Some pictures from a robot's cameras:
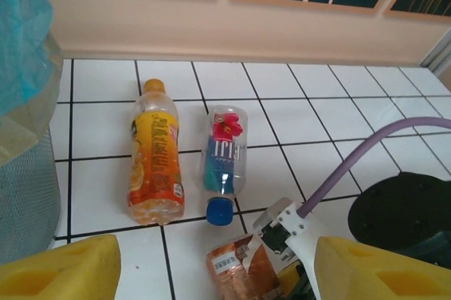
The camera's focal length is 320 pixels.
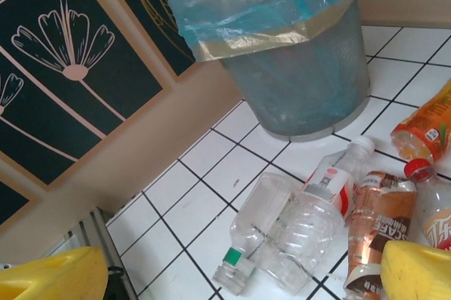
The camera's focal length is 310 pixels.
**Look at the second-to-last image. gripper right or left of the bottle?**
Right.

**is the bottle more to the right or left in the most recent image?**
Right.

